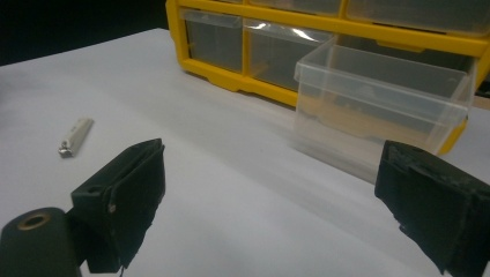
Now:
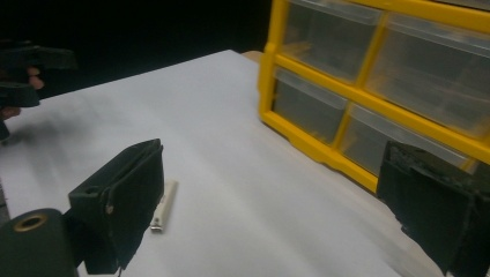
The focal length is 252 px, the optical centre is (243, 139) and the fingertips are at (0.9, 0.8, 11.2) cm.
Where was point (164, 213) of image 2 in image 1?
[74, 138]
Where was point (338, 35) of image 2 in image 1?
out of view
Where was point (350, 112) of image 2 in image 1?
[245, 27]
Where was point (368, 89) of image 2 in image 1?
[253, 2]
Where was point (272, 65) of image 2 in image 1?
[177, 7]
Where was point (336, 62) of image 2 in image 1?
out of view
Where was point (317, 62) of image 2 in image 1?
out of view
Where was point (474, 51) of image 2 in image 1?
out of view
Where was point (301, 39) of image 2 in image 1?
out of view
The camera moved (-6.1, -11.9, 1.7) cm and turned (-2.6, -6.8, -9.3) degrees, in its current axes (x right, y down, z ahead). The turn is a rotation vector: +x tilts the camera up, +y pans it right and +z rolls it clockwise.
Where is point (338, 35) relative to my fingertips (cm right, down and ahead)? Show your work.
Same point in image 1: out of view, so can't triangulate
Depth by eye ≈ 27.5 cm
Right of the camera ≈ 10.4 cm
Down from the camera ≈ -11.5 cm
From the fingertips = (right, down, depth) − fingertips = (10.4, -11.5, 27.5) − (0.9, 0.8, 11.2) = (9.5, -12.3, 16.3) cm
Would the fingertips close on that exact spot? no
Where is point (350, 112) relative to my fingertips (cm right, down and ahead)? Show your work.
Same point in image 1: (245, 27)
Lens distortion: small
With the camera's turn undone = (245, 27) rotated by (2.6, 6.8, 9.3) degrees = (295, 16)
Shift in y = 16 − 112 = -96 px
Pixels from centre = 16 − 139 = -123 px
Depth = (focal length × move down − pixels from centre × move ahead) / shift = (252 × (-11.9) − (-123) × 1.7) / (-96) = (-2998.8 − (-209.1)) / (-96) = -2789.7 / (-96) = 29.1 cm
Right of the camera = (x − centre x) × depth / focal length = (350 − 243) × 29.1 / 252 = 12.4 cm
Down from the camera = (y − centre y) × depth / focal length = (112 − 139) × 29.1 / 252 = -3.1 cm
From the fingertips = (right, down, depth) − fingertips = (12.4, -3.1, 29.1) − (0.9, 0.8, 11.2) = (11.5, -3.9, 17.9) cm
Would the fingertips close on that exact spot? no
